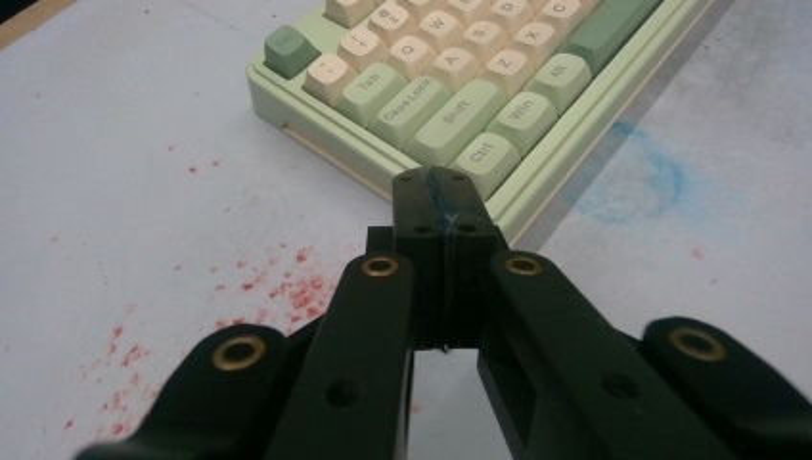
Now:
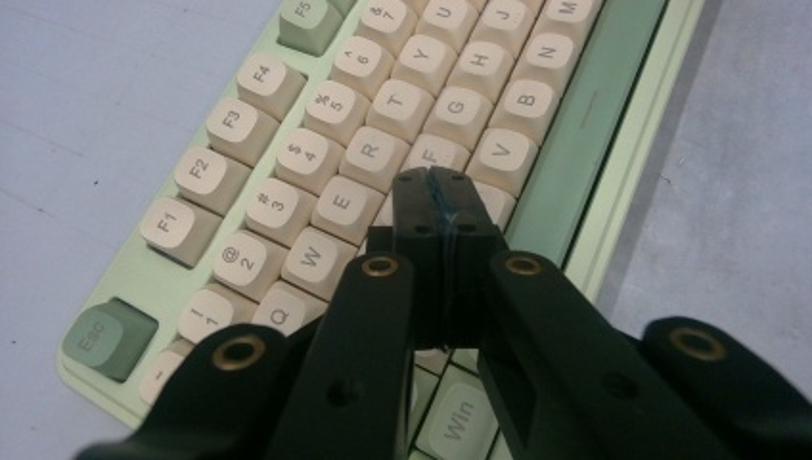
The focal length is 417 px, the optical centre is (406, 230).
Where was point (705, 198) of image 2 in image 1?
[734, 58]
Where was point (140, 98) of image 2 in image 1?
out of view
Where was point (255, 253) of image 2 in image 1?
[402, 15]
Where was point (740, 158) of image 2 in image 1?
[768, 38]
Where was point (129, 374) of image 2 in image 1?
[296, 75]
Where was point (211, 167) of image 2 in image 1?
out of view
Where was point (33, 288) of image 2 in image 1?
[216, 67]
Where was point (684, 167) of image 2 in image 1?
[721, 40]
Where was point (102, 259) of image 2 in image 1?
hidden
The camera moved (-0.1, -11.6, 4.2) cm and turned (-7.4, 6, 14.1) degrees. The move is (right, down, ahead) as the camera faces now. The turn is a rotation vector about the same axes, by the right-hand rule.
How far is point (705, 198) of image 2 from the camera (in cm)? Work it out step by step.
Same point in image 1: (734, 58)
Lens distortion: small
Corrected for the turn = (734, 58) rotated by (7.4, -6, -14.1) degrees = (633, -66)
Disparity in y = -66 − 198 = -264 px
Pixels from centre = -66 − 230 = -296 px
Depth = (focal length × move down − pixels from centre × move ahead) ÷ disparity = (417 × (-11.6) − (-296) × 4.2) ÷ (-264) = (-4837.2 − (-1243.2)) ÷ (-264) = -3594 ÷ (-264) = 13.6 cm
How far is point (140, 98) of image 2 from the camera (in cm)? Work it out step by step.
Same point in image 1: out of view, so can't triangulate
Depth ≈ 19.9 cm
